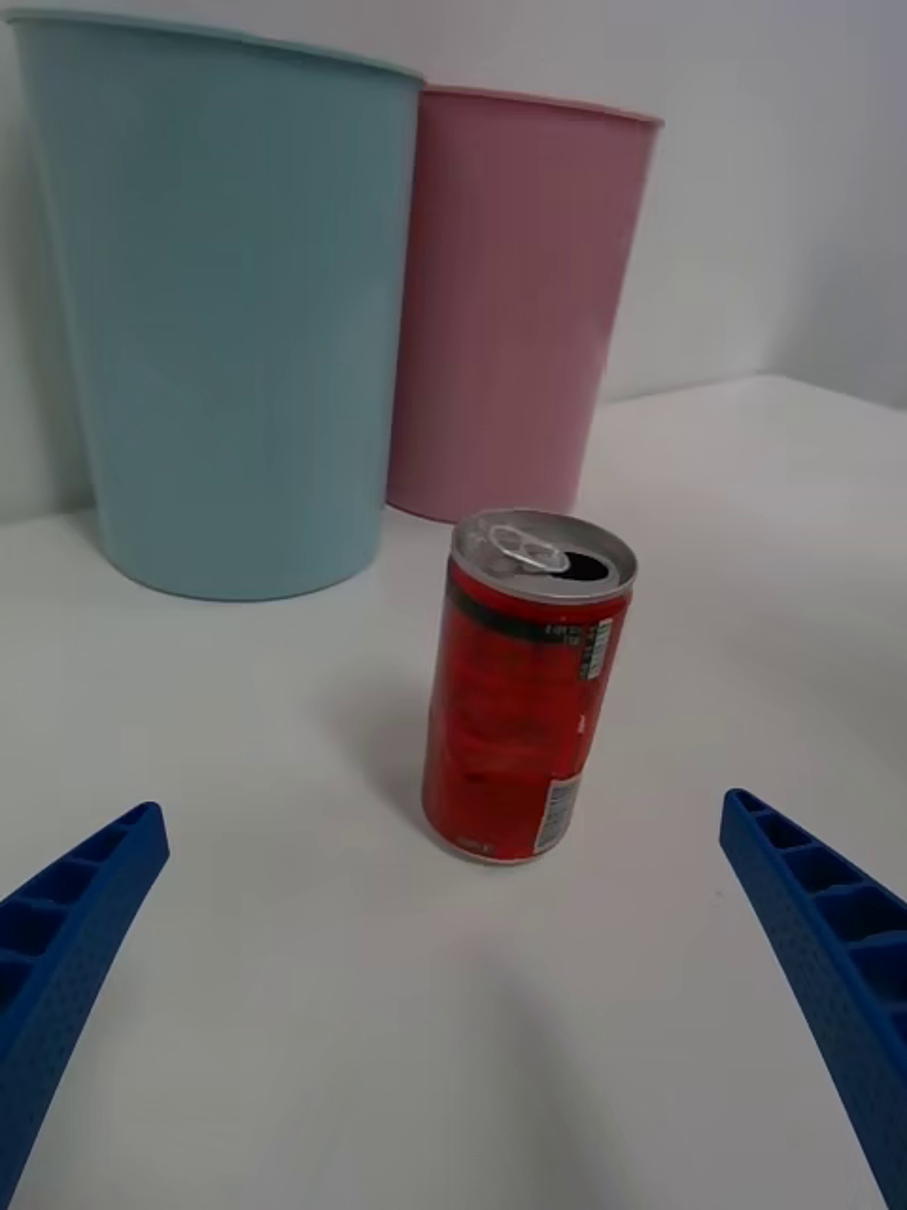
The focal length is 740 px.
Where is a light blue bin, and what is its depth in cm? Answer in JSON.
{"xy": [216, 312], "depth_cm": 28.9}
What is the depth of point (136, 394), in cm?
30.9
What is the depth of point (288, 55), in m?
0.249
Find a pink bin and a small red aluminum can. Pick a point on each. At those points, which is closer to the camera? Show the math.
Pink bin: pixel (513, 301), depth ≈ 38.6 cm
Small red aluminum can: pixel (520, 689), depth ≈ 20.0 cm
Comparison: 20.0 < 38.6
Closer: small red aluminum can
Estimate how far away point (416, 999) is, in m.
0.196
